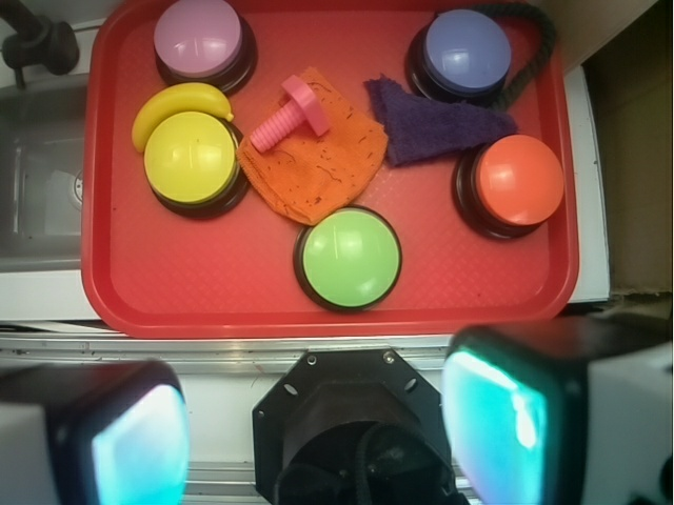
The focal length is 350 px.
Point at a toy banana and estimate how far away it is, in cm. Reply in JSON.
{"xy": [174, 105], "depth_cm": 26.1}
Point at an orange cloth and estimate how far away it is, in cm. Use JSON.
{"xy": [316, 167], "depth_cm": 26.8}
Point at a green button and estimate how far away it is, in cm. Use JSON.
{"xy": [350, 256], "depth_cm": 25.4}
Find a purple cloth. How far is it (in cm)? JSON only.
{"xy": [427, 121], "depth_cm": 27.6}
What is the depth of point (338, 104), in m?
0.280
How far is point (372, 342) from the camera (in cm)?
27.8
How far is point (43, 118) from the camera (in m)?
0.291
